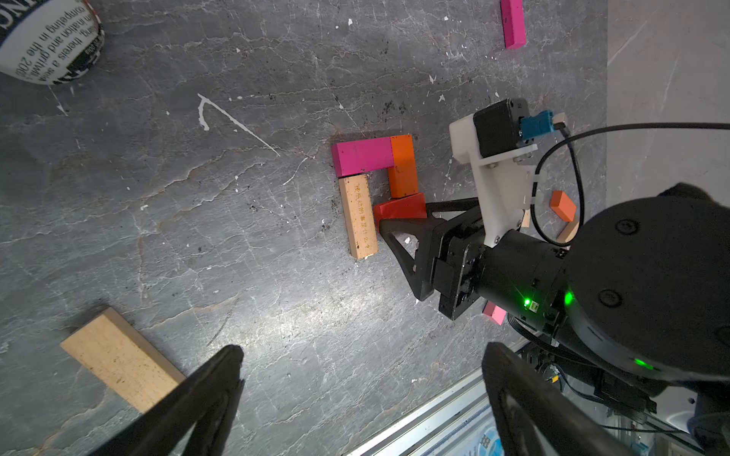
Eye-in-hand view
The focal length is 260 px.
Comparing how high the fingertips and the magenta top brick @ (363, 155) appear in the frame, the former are lower.
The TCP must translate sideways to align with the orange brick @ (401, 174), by 4.0 cm to the right.
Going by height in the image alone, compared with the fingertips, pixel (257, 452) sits lower.
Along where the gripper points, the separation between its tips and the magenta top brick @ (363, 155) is 18.2 cm.
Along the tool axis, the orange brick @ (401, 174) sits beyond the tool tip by 19.7 cm.
